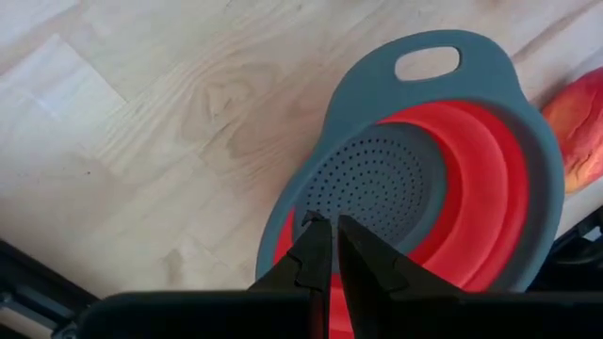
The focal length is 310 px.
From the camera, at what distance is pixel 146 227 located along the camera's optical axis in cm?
21.1

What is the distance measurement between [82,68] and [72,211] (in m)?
0.090

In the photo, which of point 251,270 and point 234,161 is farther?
point 251,270

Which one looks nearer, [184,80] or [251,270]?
[184,80]

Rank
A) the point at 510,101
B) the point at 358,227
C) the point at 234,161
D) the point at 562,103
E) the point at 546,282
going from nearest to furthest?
the point at 358,227, the point at 510,101, the point at 234,161, the point at 562,103, the point at 546,282

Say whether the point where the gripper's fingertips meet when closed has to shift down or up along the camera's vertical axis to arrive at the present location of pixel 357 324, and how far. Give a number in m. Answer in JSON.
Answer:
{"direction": "down", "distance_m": 0.022}

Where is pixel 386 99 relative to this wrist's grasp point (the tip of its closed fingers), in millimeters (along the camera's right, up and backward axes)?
(25, 50, -19)

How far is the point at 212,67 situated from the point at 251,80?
0.080 ft

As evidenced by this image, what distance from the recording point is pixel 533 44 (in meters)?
0.240

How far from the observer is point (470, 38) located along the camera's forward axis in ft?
0.425

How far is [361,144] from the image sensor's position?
0.731ft

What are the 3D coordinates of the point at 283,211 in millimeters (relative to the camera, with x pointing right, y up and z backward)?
(-10, -18, -144)

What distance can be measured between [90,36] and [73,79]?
0.086 ft

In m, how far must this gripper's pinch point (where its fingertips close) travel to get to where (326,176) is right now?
0.120

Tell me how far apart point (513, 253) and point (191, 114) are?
0.791 feet

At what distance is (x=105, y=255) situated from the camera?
0.210 metres

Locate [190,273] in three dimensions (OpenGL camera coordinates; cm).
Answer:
(-8.7, -7.8, -23.4)

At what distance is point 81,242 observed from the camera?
0.662ft

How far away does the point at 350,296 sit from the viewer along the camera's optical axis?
87mm

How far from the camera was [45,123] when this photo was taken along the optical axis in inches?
6.75

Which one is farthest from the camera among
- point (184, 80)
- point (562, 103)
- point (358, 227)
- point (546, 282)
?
point (546, 282)

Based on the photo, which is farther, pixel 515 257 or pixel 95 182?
pixel 515 257

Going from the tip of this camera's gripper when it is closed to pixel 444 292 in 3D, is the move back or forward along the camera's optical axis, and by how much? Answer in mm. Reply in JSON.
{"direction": "back", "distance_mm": 54}

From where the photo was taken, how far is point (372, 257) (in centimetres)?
7.3

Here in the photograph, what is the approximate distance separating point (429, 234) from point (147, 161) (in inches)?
8.94

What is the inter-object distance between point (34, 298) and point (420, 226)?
0.284 metres

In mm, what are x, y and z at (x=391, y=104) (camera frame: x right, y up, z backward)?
(37, 29, -129)
